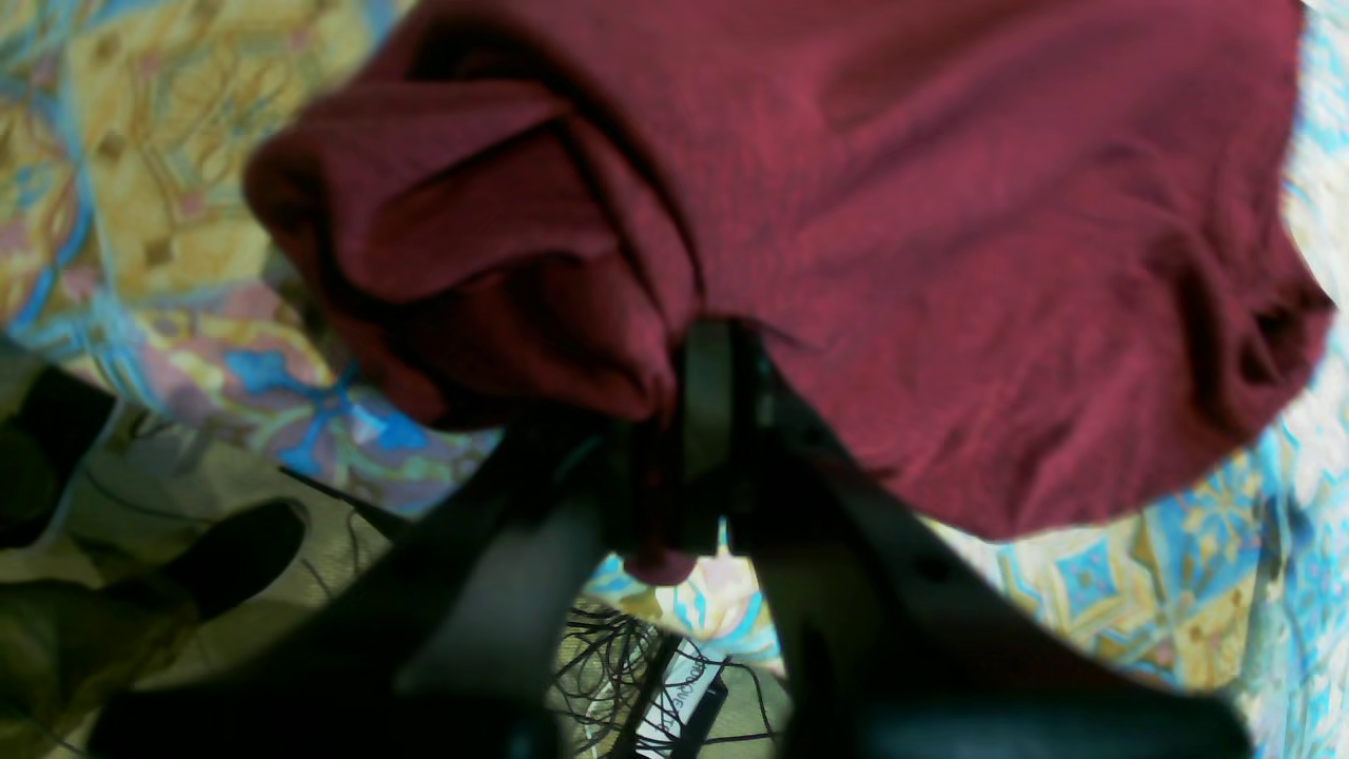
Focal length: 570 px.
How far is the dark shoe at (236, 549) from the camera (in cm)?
79.8
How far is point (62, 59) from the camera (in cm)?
16.5
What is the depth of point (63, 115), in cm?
16.6
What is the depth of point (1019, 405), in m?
0.21
